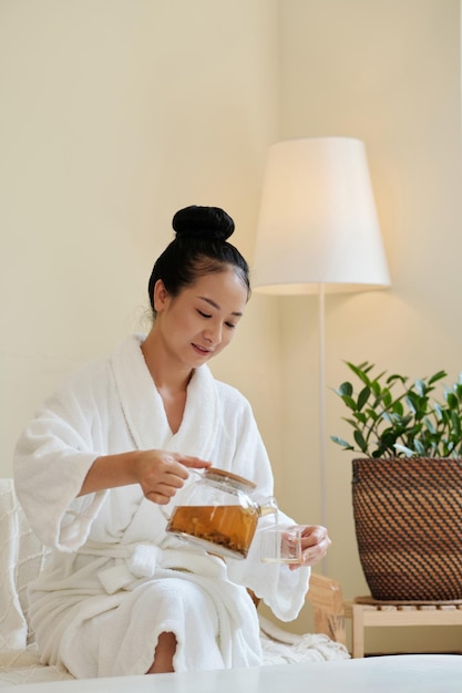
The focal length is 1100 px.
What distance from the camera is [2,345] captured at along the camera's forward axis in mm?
2510

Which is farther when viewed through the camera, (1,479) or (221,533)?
(1,479)

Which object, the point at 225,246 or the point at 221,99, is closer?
the point at 225,246

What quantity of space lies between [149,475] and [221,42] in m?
1.91

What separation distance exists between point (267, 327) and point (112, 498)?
1483 millimetres

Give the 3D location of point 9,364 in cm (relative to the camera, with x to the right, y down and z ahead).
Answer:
(-51, 4, 253)

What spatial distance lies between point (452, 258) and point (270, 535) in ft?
4.62

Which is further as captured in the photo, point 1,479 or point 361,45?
point 361,45

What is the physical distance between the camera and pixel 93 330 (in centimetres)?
272

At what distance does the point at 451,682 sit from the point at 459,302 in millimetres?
1900

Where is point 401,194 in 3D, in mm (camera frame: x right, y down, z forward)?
(474, -423, 3062)

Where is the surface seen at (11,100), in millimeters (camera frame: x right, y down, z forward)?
(-507, -570, 2549)

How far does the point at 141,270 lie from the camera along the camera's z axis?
287cm

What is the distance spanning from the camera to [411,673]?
45.6 inches

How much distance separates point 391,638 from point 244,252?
1.16m

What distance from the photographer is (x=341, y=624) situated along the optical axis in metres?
2.28

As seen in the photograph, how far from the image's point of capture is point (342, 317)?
3.19 meters

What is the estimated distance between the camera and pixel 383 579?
247 cm

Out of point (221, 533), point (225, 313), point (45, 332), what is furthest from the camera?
point (45, 332)

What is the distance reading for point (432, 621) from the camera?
2.37 m

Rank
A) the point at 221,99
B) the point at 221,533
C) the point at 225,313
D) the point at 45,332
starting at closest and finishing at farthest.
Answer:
the point at 221,533, the point at 225,313, the point at 45,332, the point at 221,99

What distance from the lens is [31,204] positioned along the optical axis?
258cm

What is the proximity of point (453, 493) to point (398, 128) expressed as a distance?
3.72 ft
